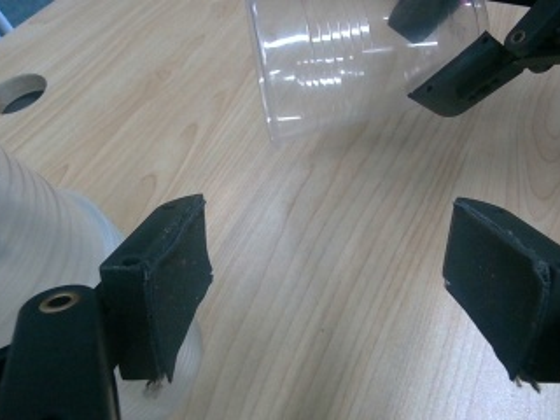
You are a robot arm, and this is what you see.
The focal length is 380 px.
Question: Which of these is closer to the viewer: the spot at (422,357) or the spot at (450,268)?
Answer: The spot at (450,268).

